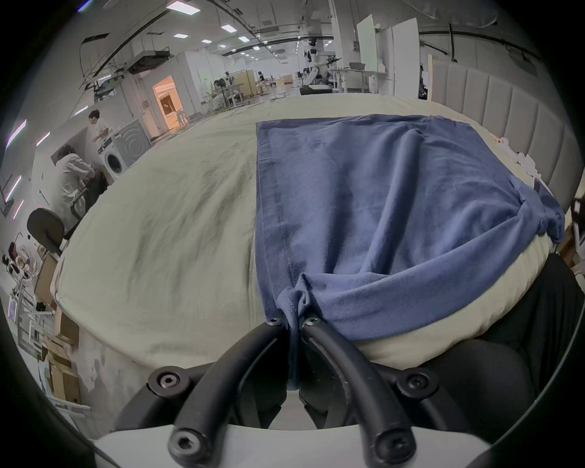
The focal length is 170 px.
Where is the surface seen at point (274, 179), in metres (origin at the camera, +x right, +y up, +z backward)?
(-0.021, 0.067, -0.200)

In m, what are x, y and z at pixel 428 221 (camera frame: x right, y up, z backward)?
(0.126, 0.012, -0.129)

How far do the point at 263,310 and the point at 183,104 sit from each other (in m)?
7.778

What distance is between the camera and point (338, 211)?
14.7 centimetres

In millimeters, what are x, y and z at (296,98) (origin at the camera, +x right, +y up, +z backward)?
(17, 673, -687)

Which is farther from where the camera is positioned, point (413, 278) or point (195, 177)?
point (195, 177)

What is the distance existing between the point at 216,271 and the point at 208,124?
0.779 metres

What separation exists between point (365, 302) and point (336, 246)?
4.8cm

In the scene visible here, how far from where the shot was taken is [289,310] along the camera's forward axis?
0.314 feet

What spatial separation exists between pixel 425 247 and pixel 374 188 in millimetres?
82

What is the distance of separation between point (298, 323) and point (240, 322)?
0.042 meters

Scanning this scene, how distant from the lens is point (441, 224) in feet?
0.406

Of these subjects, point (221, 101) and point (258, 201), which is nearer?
point (258, 201)

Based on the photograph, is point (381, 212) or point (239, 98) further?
point (239, 98)

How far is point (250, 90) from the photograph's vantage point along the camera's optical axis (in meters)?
5.237

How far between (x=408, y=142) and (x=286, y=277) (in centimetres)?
27.4

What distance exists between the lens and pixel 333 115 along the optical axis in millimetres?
386

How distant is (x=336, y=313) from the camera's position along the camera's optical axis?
0.096m

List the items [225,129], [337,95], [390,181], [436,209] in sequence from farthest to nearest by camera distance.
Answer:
[337,95], [225,129], [390,181], [436,209]

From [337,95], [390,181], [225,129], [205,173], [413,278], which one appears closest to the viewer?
[413,278]

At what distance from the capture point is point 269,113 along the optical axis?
0.497 metres

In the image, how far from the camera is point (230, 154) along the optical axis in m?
0.288

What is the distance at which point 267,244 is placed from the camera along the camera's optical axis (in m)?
0.142
